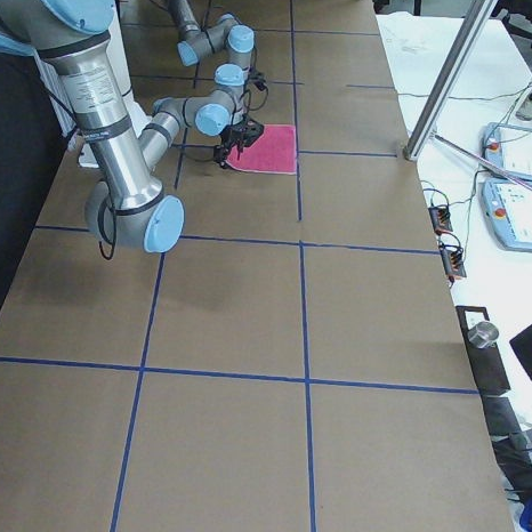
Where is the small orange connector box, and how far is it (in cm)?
(440, 215), 138.0 cm
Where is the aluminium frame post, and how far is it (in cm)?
(480, 25), 104.9 cm
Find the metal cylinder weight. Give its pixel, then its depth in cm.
(482, 335), 107.6 cm
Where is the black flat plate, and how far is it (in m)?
(488, 364), 1.066 m
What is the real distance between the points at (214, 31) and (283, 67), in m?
0.509
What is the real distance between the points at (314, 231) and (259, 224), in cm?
16.6
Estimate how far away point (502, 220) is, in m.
1.376
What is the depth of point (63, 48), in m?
0.614
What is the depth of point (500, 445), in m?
1.002
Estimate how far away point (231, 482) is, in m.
0.881
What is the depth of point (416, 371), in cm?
101.6
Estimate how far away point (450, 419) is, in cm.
95.2
